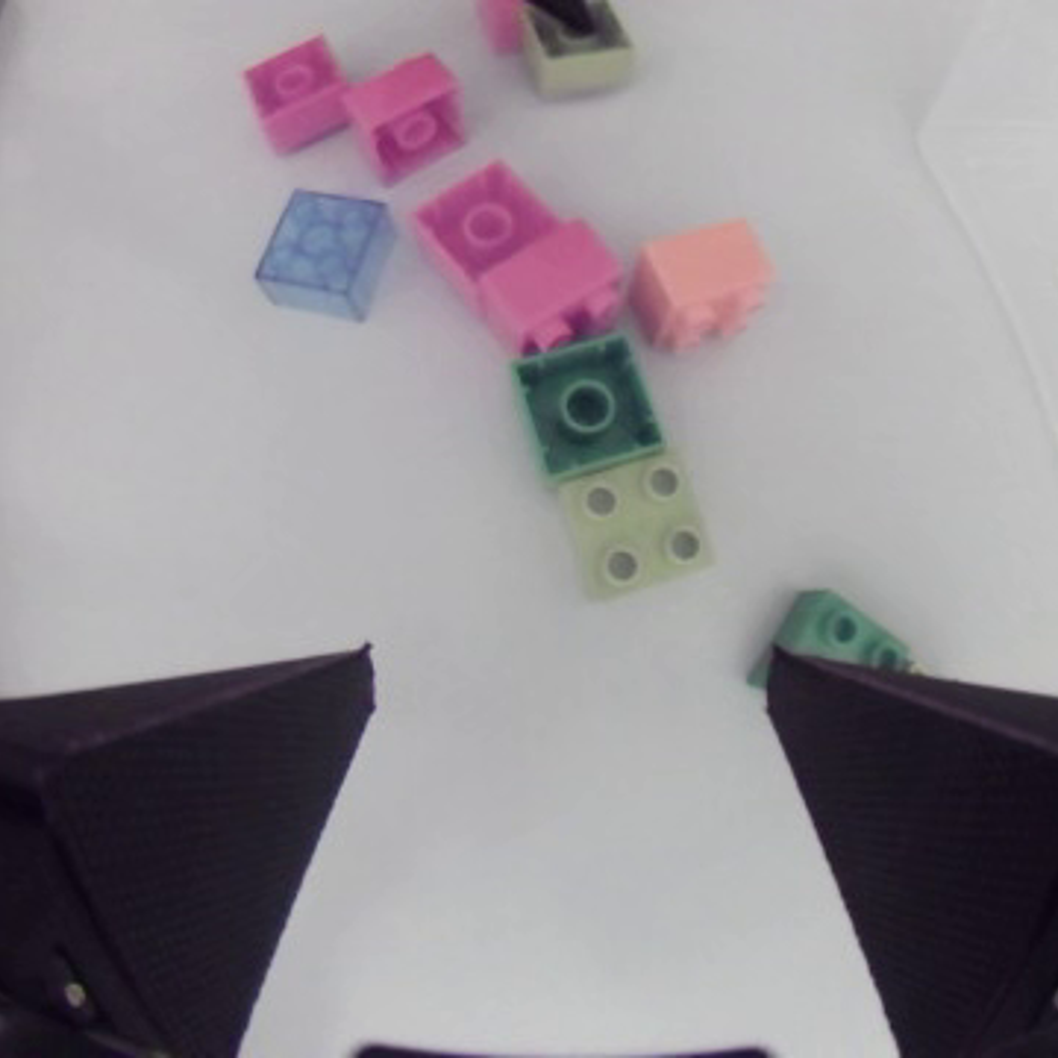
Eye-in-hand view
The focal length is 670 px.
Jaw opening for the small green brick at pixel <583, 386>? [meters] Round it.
0.03 m
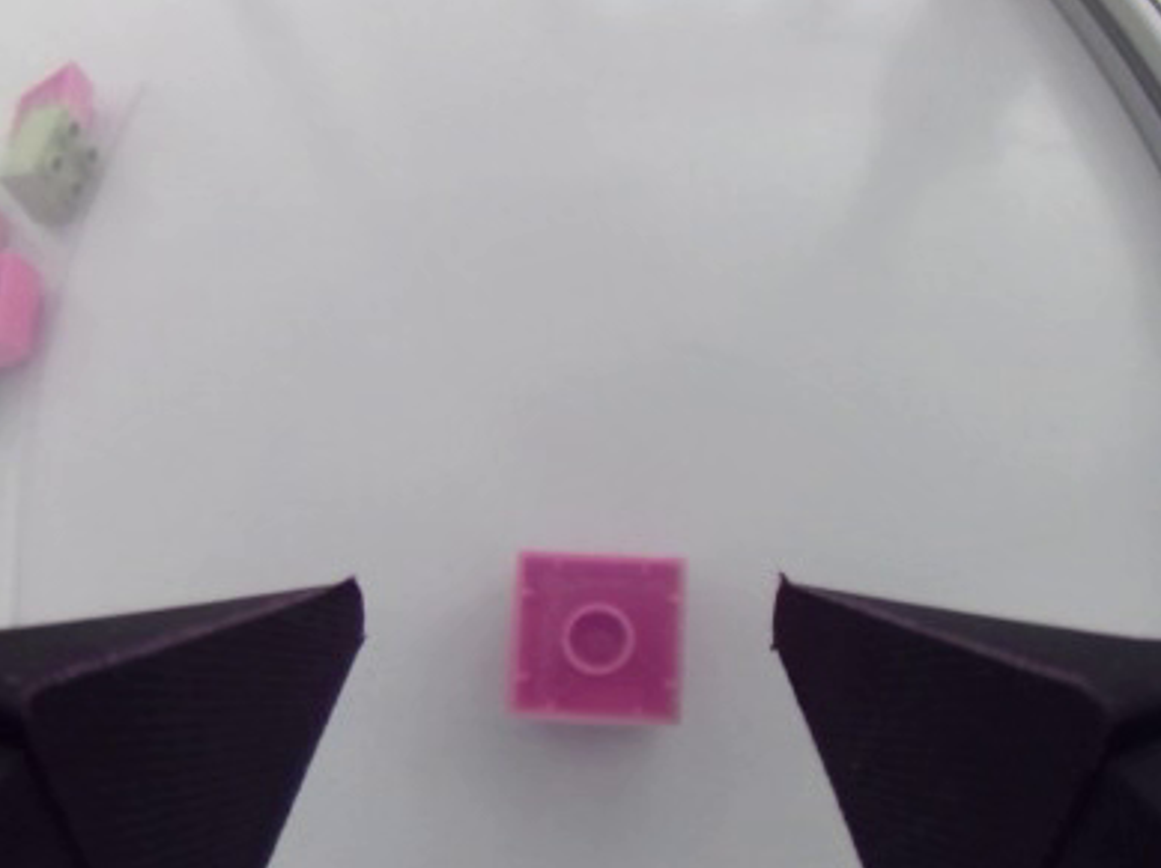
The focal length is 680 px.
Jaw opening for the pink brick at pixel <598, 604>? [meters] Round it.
0.03 m
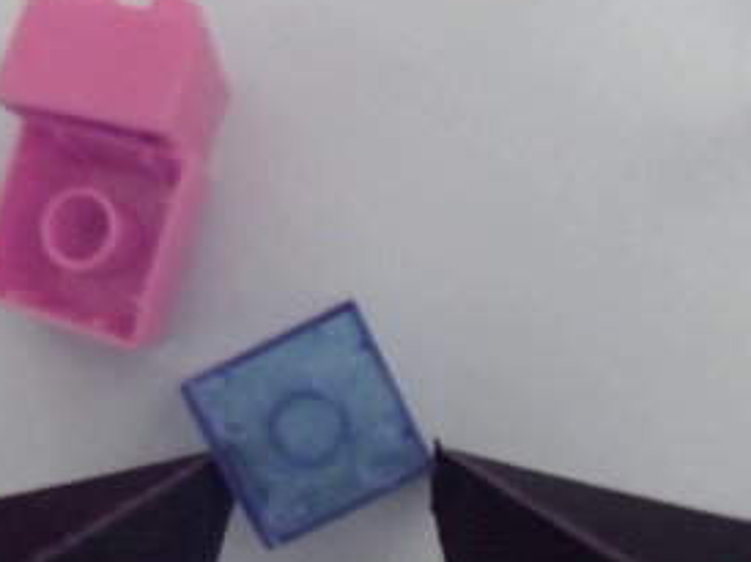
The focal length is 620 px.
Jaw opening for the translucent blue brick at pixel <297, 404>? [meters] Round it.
0.03 m
